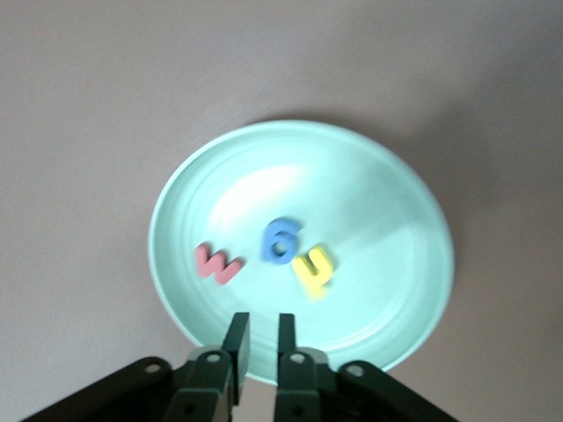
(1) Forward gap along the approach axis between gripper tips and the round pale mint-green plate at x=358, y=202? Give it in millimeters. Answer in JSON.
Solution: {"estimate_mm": 63}
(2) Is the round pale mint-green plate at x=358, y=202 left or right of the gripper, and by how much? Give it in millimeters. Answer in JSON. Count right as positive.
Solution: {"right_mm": 58}
